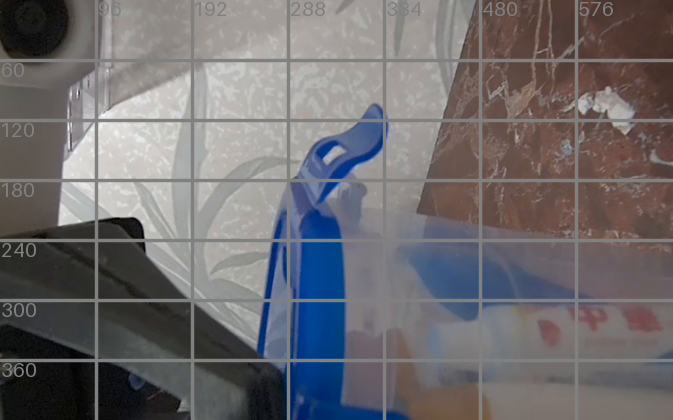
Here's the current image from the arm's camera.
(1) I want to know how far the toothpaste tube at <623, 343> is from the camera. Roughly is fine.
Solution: 12 centimetres
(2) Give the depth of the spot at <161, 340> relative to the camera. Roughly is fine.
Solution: 10 centimetres
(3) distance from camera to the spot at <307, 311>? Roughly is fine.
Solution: 10 centimetres
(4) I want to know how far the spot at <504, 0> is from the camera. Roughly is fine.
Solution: 36 centimetres
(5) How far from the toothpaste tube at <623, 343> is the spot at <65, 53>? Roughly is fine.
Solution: 15 centimetres
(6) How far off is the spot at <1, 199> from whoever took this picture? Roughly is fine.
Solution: 14 centimetres
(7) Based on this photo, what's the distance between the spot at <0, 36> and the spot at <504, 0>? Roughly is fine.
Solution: 34 centimetres
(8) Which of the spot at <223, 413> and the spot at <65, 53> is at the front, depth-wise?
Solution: the spot at <223, 413>
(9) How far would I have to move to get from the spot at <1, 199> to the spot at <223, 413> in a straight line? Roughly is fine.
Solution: 9 centimetres
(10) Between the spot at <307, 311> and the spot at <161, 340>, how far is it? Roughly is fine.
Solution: 3 centimetres
